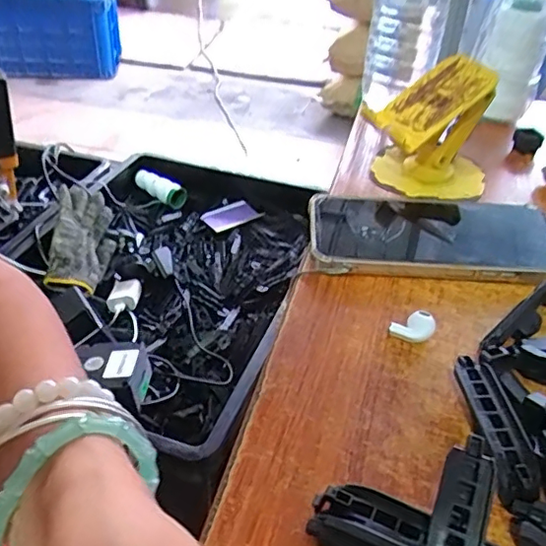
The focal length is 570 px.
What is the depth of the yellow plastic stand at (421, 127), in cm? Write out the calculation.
Endpoints: (455, 54), (455, 199)
True span ≈ 11.4 cm
Span in the image = 199 - 54 = 145 px
Distance = focal length * true span / span in the image = 570 * 11.4 / 145 = 44.8 cm
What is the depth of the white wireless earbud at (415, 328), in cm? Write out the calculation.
Endpoints: (390, 335), (432, 315)
True span ≈ 2.6 cm
Span in the image = sqrt((432 - 390)^2 + (335 - 315)^2) = 47 px
Distance = focal length * true span / span in the image = 570 * 2.6 / 47 = 31.5 cm
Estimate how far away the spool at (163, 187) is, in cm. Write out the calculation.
Endpoints: (135, 174), (186, 201)
True span ≈ 10.7 cm
Span in the image = sqrt((186 - 135)^2 + (201 - 174)^2) = 58 px
Distance = focal length * true span / span in the image = 570 * 10.7 / 58 = 105.2 cm
